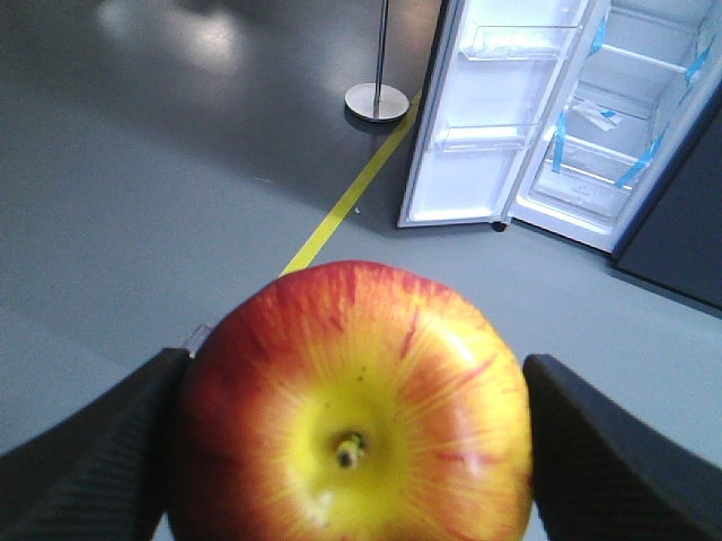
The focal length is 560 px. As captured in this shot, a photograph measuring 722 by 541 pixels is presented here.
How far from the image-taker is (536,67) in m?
1.434

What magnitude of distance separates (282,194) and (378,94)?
692 millimetres

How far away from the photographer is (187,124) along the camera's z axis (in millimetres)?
2159

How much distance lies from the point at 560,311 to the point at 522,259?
218mm

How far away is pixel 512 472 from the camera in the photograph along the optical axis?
0.098 metres

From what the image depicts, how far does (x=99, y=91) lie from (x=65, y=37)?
0.505 metres

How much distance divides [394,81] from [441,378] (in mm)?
2568

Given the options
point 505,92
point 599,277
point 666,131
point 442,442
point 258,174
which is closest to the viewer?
point 442,442

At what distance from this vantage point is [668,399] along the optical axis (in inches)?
59.26

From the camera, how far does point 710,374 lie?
157.3 cm

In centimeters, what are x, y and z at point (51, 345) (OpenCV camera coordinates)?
(-78.5, 23.8, 144.1)

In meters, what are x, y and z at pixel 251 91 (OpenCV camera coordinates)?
(-0.453, -0.683, 2.363)

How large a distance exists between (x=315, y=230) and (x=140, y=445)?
5.674 ft

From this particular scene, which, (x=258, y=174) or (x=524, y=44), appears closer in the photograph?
(x=524, y=44)

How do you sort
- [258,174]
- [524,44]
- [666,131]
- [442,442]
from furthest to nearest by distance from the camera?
1. [258,174]
2. [666,131]
3. [524,44]
4. [442,442]

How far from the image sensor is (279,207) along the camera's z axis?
1877 mm

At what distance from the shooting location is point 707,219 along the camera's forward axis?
1554 millimetres

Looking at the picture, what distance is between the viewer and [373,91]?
2391 millimetres

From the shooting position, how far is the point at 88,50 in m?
2.474

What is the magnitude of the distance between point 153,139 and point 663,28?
1767 mm

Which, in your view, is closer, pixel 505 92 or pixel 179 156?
pixel 505 92

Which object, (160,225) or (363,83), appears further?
(363,83)

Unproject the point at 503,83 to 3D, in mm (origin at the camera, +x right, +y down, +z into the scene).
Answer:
(379, -441, 1456)
